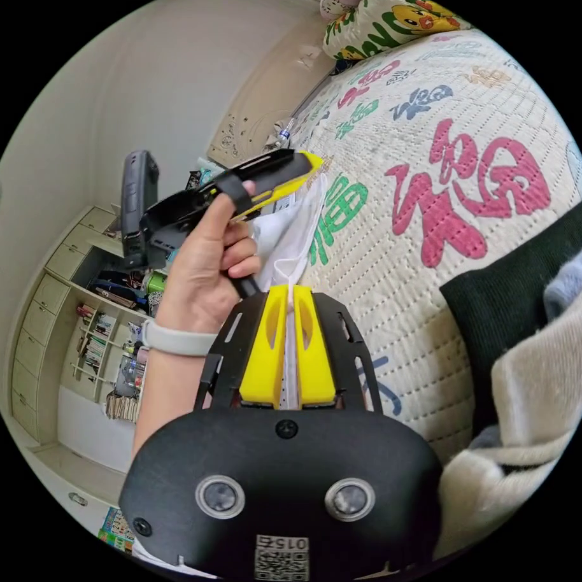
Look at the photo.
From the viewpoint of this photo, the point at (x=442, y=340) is 0.087 m away.
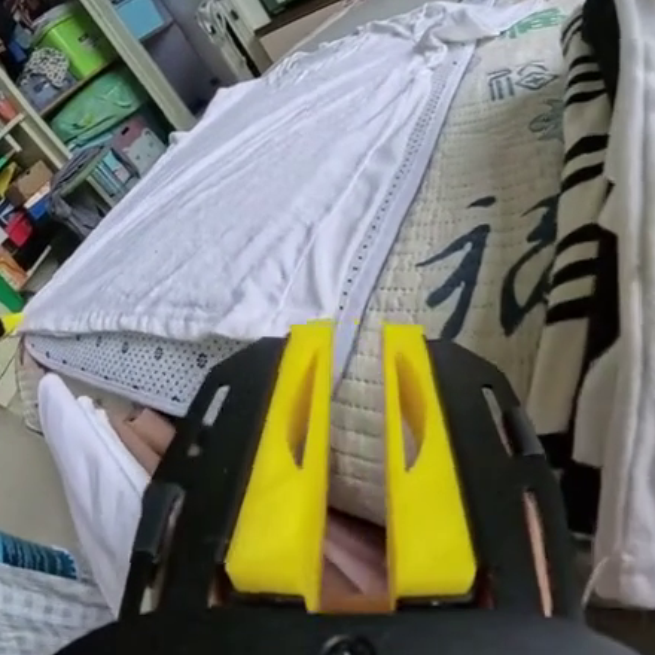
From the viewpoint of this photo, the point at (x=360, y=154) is 0.446 m away.
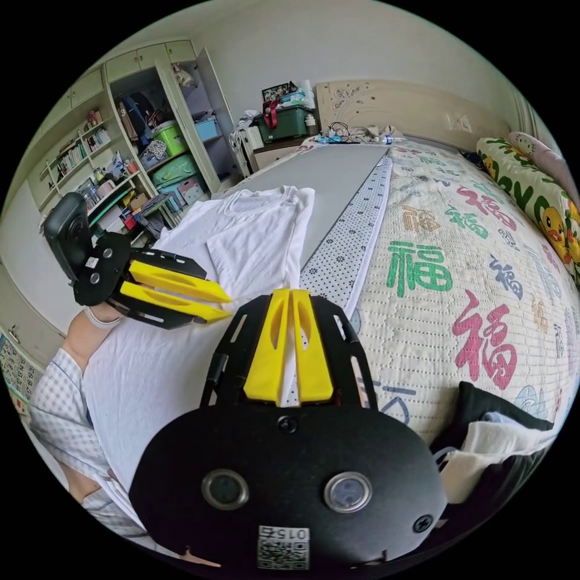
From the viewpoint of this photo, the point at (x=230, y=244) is 0.389 m away.
